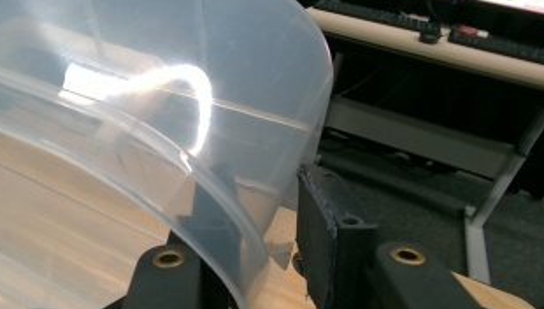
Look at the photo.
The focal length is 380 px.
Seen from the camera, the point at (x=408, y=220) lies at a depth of 1.7 m.
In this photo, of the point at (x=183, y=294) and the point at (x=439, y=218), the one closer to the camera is the point at (x=183, y=294).
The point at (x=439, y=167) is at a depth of 2.0 m.
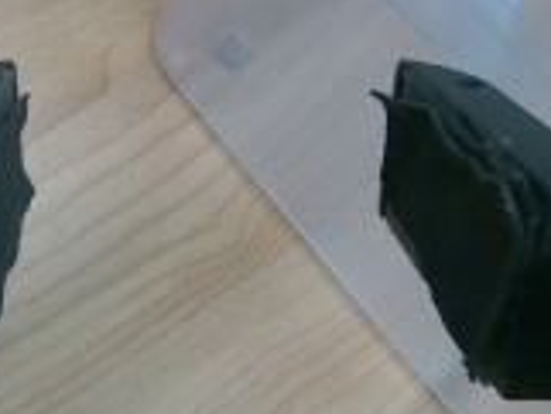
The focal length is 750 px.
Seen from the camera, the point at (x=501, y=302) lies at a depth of 0.1 m.
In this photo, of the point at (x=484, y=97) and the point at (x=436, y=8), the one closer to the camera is the point at (x=484, y=97).
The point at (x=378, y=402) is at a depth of 0.2 m.
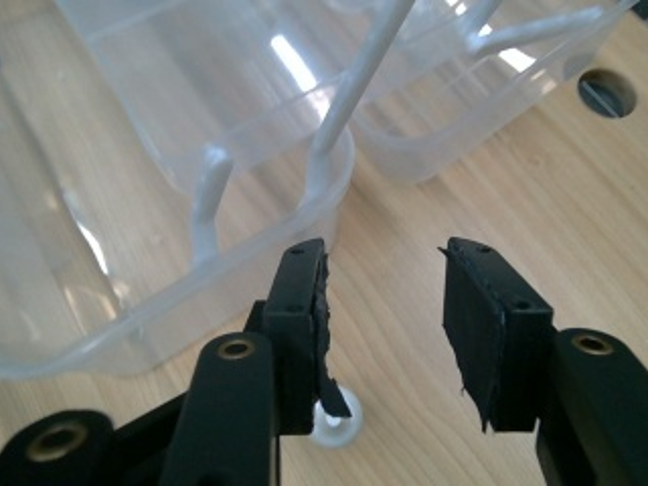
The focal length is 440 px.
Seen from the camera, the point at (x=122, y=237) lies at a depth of 0.3 m.
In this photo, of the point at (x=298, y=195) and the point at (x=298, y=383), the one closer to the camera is the point at (x=298, y=383).
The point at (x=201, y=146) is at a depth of 0.3 m.
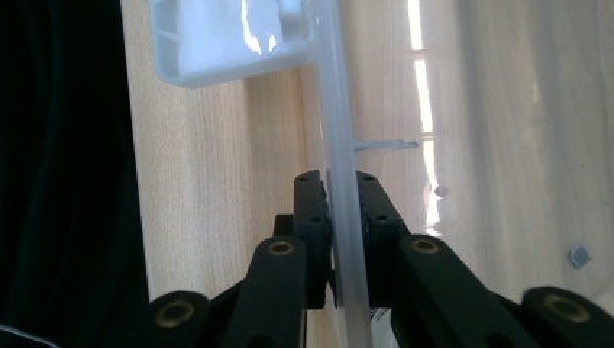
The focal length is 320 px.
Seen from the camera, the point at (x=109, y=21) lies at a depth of 0.2 m.
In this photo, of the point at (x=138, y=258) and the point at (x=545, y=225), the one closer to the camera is the point at (x=545, y=225).
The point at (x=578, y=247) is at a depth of 0.2 m.
